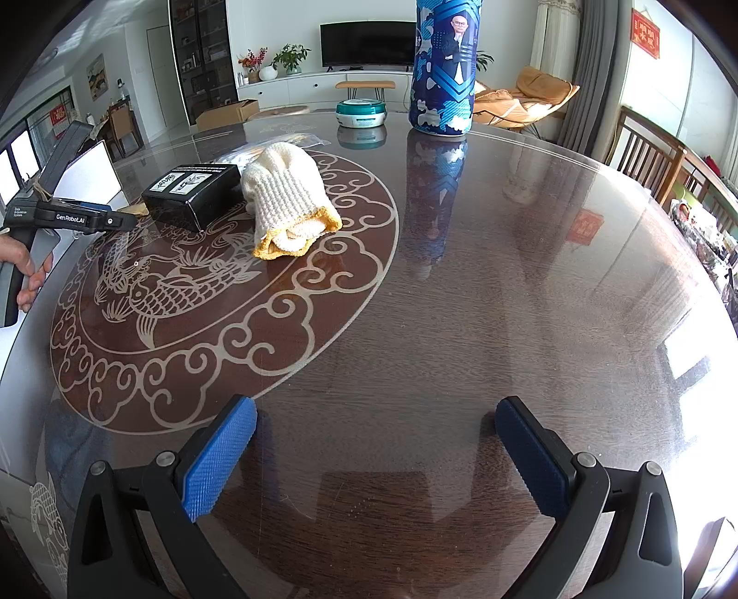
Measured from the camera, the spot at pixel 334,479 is 9.9 centimetres away.
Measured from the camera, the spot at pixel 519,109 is 112.8 centimetres away.
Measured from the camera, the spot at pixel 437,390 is 12.1 centimetres away.
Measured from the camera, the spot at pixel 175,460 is 6.1 centimetres away.
